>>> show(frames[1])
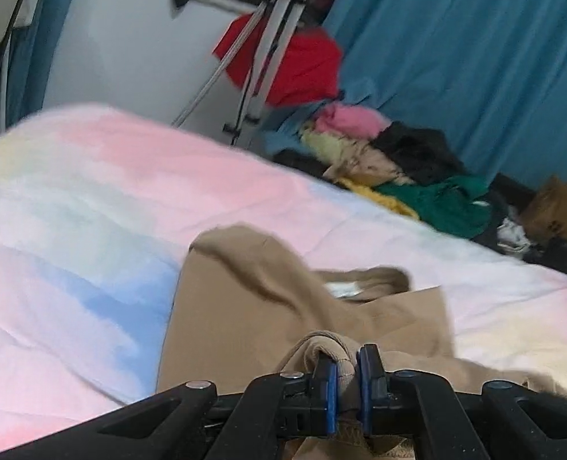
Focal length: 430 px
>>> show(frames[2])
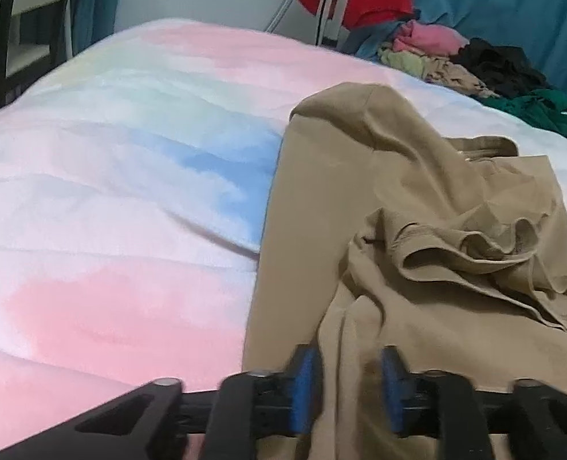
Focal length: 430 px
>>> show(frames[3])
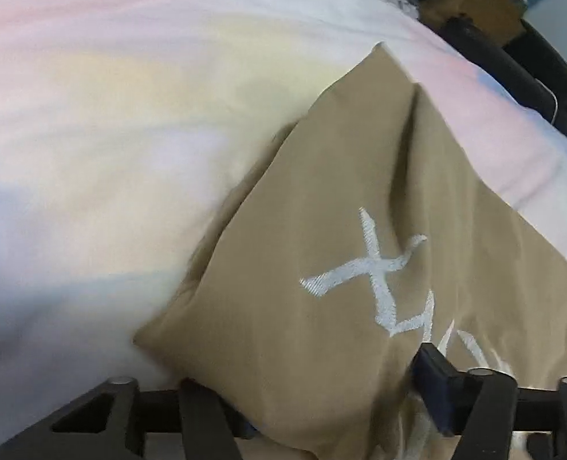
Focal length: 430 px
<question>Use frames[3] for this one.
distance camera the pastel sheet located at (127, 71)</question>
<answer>0.19 m</answer>
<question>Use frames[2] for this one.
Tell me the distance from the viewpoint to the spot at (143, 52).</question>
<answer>0.49 m</answer>
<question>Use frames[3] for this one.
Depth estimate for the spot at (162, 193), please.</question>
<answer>0.17 m</answer>
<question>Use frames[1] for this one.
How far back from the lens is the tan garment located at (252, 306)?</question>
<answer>0.36 m</answer>
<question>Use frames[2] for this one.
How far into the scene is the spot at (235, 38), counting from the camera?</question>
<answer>0.58 m</answer>
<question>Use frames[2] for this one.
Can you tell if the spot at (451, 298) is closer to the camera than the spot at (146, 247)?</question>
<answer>yes</answer>
